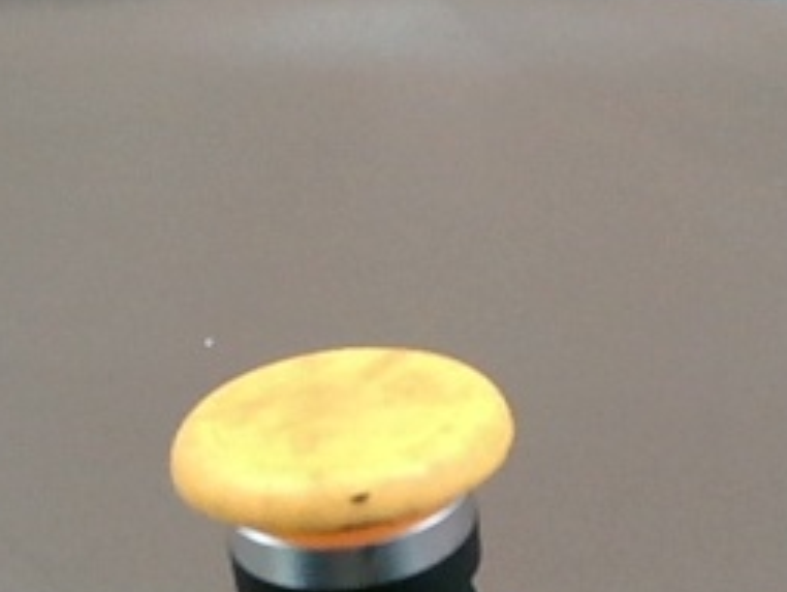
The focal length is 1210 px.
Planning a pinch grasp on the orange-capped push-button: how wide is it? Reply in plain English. Best guess: 35 mm.
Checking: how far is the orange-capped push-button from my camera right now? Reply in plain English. Around 124 mm.
